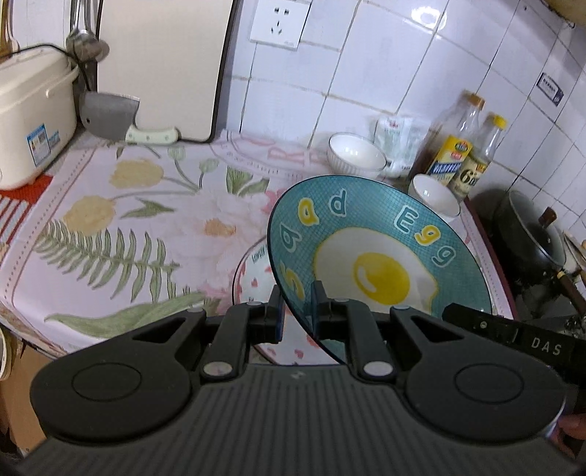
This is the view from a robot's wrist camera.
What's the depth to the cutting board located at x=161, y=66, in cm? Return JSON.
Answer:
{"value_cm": 38.6}
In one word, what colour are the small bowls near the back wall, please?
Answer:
White
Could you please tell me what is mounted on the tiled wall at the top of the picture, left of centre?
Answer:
A white electrical socket panel
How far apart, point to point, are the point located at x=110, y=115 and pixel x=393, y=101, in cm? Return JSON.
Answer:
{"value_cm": 57.2}
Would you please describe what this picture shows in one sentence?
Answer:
A black robotic gripper holds a dark teal plate with an egg design above a kitchen counter with a leaf-patterned surface, with another plate, small white bowls and bottles nearby.
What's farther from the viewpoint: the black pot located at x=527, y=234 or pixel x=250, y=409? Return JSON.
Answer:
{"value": "black pot located at x=527, y=234"}
